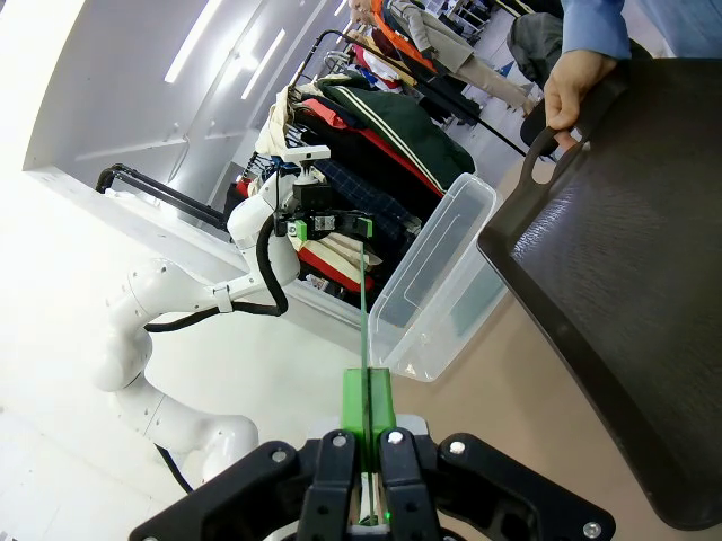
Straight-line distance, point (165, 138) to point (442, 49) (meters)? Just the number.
2.523
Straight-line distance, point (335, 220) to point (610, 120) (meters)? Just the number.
0.399
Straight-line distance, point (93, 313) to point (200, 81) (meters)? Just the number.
2.540
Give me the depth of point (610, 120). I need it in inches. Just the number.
14.5
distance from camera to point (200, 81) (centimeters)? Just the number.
330.5
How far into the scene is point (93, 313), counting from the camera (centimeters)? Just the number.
179.4
